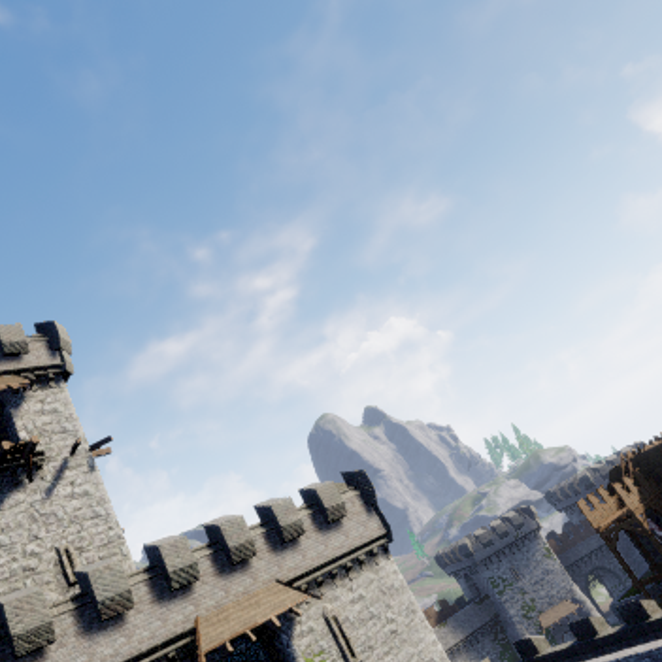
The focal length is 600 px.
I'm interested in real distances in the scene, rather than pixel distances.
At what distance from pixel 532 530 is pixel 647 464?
32.2 metres

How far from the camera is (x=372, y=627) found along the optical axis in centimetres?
2802

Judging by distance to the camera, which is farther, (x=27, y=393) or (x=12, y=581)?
(x=27, y=393)

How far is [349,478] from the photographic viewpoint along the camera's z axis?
107 feet

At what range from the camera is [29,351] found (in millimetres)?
31558

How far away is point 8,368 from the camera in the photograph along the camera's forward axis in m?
30.5

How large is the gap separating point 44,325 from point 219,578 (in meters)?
18.2

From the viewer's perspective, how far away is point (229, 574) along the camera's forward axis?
24976mm

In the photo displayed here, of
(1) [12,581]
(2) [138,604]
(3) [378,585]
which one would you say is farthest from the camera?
(3) [378,585]

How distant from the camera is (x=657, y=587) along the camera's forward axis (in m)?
50.0

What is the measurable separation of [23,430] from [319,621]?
1728 centimetres

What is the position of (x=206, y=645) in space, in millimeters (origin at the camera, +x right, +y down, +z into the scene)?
(-4789, 11936, 21950)

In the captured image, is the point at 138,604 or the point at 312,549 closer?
the point at 138,604

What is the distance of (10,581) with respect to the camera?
2495cm

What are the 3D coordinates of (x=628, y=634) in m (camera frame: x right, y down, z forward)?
(14.56, 15.21, 31.01)

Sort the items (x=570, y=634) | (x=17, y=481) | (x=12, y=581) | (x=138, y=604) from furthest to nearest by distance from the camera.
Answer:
(x=570, y=634), (x=17, y=481), (x=12, y=581), (x=138, y=604)

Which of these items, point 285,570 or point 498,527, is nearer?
point 285,570

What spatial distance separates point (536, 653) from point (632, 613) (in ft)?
21.4

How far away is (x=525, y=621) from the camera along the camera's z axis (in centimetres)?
7449

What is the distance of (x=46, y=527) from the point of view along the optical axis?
89.3 ft

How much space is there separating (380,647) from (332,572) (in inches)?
153

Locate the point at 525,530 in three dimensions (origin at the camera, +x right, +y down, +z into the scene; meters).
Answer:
(24.38, 26.00, 79.38)

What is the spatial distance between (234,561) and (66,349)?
1639cm
